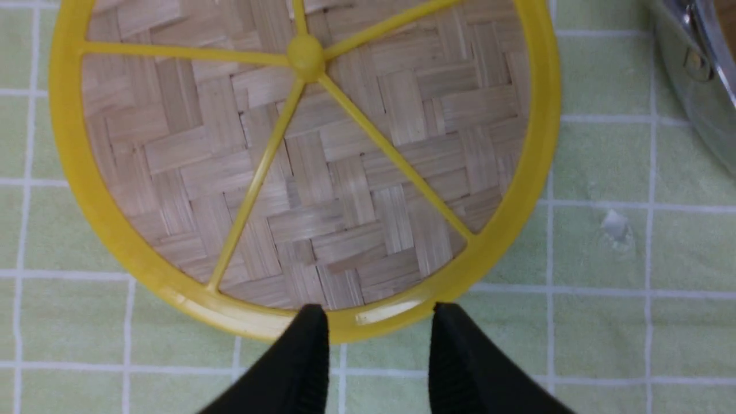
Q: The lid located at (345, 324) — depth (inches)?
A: It's 8.5in away.
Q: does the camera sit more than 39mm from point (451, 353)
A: Yes
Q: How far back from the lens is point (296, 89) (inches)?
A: 8.1in, roughly.
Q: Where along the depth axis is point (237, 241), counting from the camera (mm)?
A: Depth: 209mm.
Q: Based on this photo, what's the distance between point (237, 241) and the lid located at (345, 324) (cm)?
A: ~5.6cm
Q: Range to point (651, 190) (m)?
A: Estimated at 0.240m.
